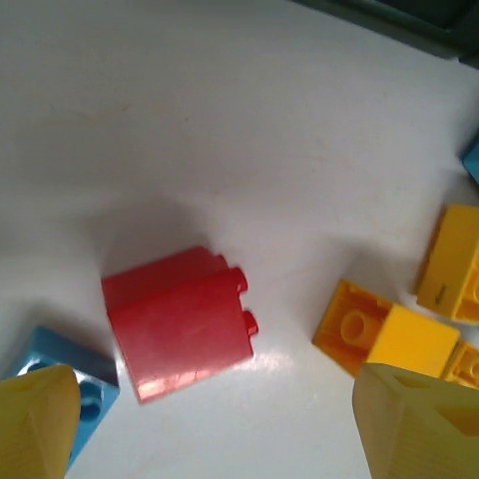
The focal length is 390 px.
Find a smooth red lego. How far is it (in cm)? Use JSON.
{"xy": [183, 328], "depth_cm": 11.5}
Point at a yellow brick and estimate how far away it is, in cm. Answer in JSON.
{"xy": [478, 254], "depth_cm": 16.5}
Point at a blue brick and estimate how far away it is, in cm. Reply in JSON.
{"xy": [47, 348], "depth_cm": 12.2}
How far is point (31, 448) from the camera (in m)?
0.073
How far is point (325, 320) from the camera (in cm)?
16.8
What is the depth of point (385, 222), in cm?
16.9
